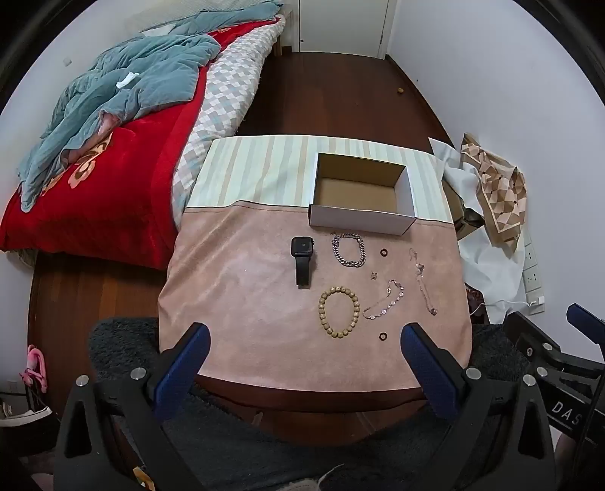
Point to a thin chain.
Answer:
(421, 283)

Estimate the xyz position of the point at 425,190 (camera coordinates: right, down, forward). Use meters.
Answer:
(0.273, -0.149, 0.458)

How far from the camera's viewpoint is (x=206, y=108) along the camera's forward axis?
523mm

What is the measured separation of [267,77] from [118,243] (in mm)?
1626

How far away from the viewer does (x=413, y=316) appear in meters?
0.362

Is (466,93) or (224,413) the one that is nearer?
(224,413)

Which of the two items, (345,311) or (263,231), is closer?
(345,311)

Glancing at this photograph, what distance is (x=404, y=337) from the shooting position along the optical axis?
0.105 metres

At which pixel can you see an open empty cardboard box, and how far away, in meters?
[362,196], 0.443 meters

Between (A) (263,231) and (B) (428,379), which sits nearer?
(B) (428,379)

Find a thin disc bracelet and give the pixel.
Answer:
(384,304)

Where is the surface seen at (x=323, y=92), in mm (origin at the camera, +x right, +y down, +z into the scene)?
(125, -1118, 1287)

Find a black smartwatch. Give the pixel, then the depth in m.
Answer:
(302, 260), 0.350 m

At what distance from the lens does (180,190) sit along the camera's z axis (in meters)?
0.427

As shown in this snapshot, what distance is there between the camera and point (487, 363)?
27.5 cm

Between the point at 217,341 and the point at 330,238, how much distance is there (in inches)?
10.39

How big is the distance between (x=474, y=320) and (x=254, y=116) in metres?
1.553

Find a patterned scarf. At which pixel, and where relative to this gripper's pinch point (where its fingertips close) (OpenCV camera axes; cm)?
[498,188], offset (75.6, -30.0, 50.8)

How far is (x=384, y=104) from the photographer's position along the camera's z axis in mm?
1262

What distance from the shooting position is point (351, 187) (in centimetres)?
45.0

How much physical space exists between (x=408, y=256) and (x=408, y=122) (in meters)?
1.255

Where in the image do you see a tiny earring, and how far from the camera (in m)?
[374, 275], 0.386 m

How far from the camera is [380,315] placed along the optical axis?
36.3cm
